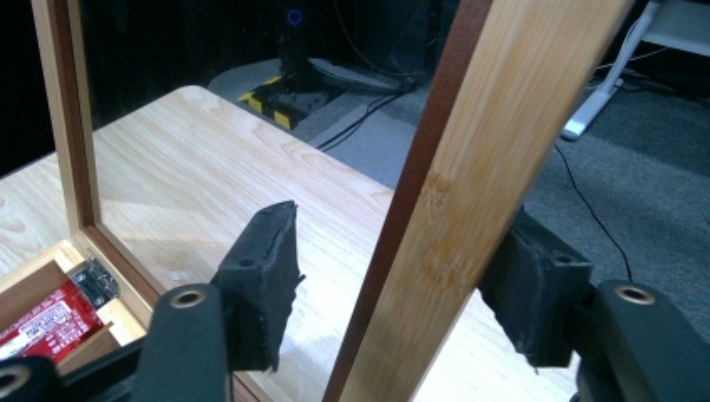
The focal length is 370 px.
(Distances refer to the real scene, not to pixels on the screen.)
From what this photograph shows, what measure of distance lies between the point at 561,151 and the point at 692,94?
30.16 inches

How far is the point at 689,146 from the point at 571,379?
158.8 centimetres

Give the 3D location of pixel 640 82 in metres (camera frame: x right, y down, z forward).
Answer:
(1.265, -0.522, 1.597)

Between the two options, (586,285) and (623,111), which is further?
(623,111)

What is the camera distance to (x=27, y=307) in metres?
0.22

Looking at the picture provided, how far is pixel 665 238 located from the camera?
3.538ft

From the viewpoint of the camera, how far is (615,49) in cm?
161.0

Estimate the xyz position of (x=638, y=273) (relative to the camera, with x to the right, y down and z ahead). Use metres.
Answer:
(0.792, 0.203, 1.005)

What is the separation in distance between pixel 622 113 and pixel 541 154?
181.1cm

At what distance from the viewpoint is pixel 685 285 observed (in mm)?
976

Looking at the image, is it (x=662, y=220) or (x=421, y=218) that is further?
(x=662, y=220)

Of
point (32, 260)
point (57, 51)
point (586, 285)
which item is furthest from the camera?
point (32, 260)

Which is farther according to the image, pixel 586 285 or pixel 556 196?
pixel 556 196

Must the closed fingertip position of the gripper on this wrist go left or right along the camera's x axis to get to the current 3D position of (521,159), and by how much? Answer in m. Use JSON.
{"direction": "right", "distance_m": 0.021}

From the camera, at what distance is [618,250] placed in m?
1.06

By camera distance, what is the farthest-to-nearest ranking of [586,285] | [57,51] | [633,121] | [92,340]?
[633,121] > [92,340] > [57,51] > [586,285]

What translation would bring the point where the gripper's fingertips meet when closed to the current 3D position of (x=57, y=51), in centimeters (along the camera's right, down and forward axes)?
(-14.8, -7.7, 5.7)

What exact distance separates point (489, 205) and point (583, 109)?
1683mm

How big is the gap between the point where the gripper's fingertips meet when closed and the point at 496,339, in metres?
0.20

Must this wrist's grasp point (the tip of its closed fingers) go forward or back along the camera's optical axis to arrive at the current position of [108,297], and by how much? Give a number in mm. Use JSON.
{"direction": "forward", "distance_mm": 93}

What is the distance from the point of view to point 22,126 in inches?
49.95

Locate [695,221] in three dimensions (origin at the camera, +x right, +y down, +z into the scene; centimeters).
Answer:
(105.2, 6.5, 111.5)

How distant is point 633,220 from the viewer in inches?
44.31

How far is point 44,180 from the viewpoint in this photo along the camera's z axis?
1.220 ft

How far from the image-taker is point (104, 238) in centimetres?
21.5

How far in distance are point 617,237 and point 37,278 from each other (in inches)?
51.70

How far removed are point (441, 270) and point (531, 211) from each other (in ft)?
3.98
